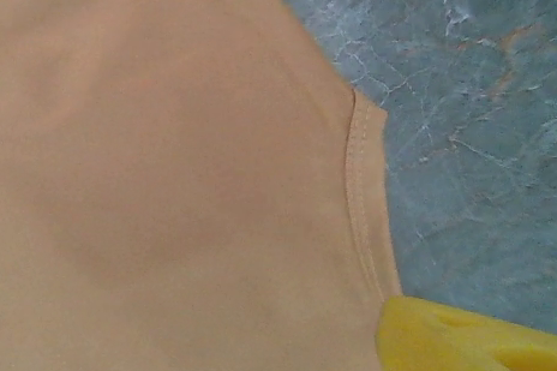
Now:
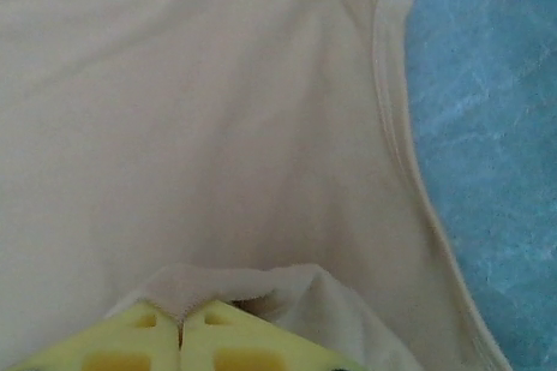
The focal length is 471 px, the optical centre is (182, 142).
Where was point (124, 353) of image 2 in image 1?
moved
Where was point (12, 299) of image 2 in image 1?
out of view
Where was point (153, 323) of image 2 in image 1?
moved
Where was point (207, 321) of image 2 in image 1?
moved
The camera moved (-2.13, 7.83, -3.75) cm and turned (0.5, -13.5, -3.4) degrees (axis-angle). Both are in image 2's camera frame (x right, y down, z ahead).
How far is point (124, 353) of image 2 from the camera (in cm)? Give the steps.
Match in image 1: it moved, so can't triangulate
Depth by eye ≈ 7.0 cm
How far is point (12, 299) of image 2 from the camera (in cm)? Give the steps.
Match in image 1: out of view, so can't triangulate
Depth by eye ≈ 26.3 cm
